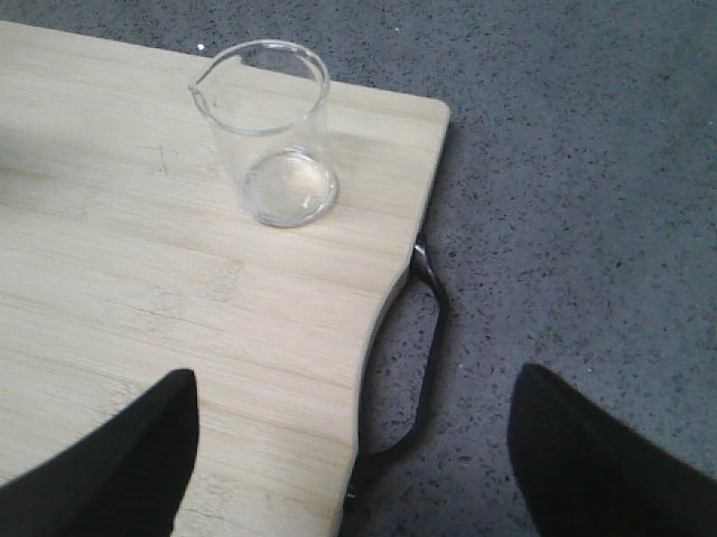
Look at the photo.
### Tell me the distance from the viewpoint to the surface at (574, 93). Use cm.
30.8 cm

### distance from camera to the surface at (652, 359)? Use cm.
22.2 cm

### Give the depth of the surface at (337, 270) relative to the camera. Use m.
0.226 m

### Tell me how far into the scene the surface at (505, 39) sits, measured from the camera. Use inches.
13.2 in

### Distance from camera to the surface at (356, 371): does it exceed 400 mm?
no

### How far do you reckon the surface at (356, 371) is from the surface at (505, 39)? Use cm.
23.6 cm

